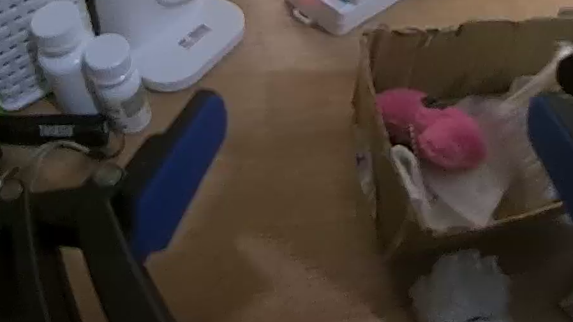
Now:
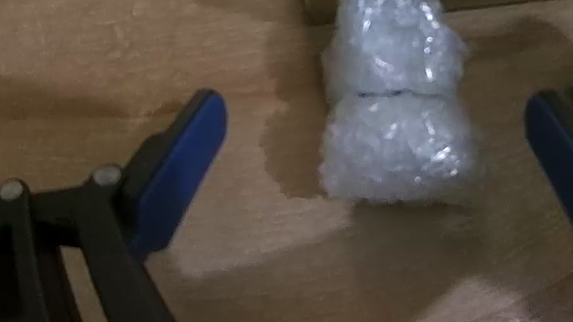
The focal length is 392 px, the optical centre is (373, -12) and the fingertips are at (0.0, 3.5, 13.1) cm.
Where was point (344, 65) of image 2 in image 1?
[439, 310]
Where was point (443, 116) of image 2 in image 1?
out of view
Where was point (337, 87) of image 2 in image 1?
[430, 318]
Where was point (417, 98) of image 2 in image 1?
out of view
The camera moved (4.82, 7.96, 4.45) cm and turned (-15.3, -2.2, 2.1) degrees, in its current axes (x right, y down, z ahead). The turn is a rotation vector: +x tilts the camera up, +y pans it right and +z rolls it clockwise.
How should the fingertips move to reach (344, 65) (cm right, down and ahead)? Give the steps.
Match in image 1: (439, 310)
Lens distortion: too large to triangulate
Depth by eye ≈ 11.5 cm
Right of the camera = (x - centre x) · depth / focal length = (344 - 373) · 11.5 / 392 = -0.9 cm
Down from the camera = (y - centre y) · depth / focal length = (65 - (-12)) · 11.5 / 392 = 2.3 cm
From the fingertips = (right, down, depth) - fingertips = (-0.9, 2.3, 11.5) - (0.0, 3.5, 13.1) = (-0.9, -1.2, -1.6) cm
Would the fingertips close on that exact spot? maybe
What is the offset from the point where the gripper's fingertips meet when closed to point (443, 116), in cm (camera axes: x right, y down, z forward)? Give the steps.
Match in image 1: out of view, so can't triangulate
Depth by eye ≈ 11.1 cm
Right of the camera ≈ 2.1 cm
Down from the camera ≈ 3.8 cm
From the fingertips = (right, down, depth) - fingertips = (2.1, 3.8, 11.1) - (0.0, 3.5, 13.1) = (2.1, 0.3, -2.0) cm
Would the fingertips close on that exact spot? maybe
